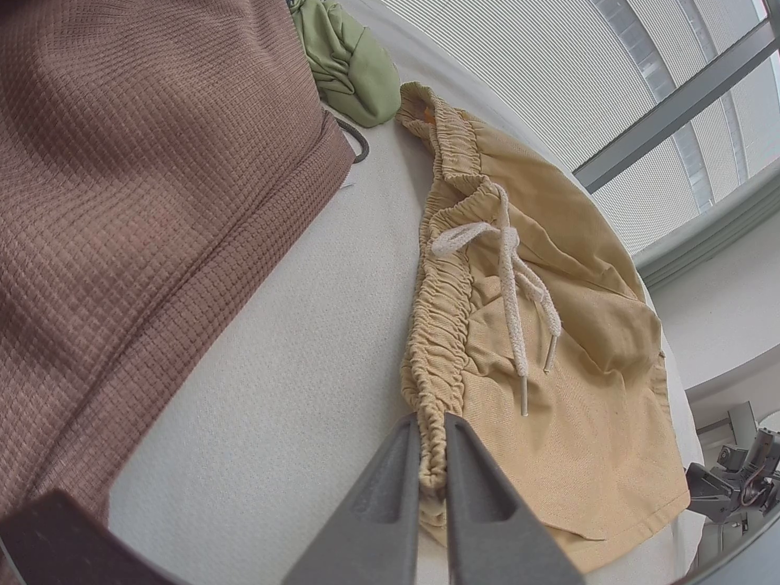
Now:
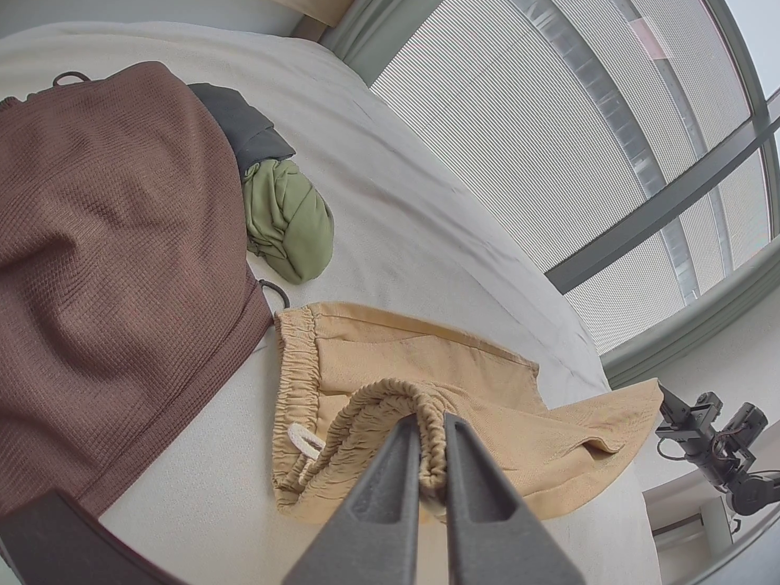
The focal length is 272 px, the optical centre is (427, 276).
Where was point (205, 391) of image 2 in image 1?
[292, 217]
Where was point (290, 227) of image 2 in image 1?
[355, 55]
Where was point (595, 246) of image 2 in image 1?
[608, 152]
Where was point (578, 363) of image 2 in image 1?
hidden
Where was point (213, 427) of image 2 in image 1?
[308, 286]
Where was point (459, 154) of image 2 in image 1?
[461, 60]
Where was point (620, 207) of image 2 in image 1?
[631, 110]
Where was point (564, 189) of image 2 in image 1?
[573, 92]
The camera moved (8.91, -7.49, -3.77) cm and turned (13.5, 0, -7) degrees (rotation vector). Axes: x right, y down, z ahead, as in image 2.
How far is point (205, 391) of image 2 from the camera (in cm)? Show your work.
Same point in image 1: (292, 217)
Lens distortion: too large to triangulate
Depth by eye ≈ 12.9 cm
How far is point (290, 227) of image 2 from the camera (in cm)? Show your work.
Same point in image 1: (355, 55)
Lens distortion: too large to triangulate
Depth by eye ≈ 22.9 cm
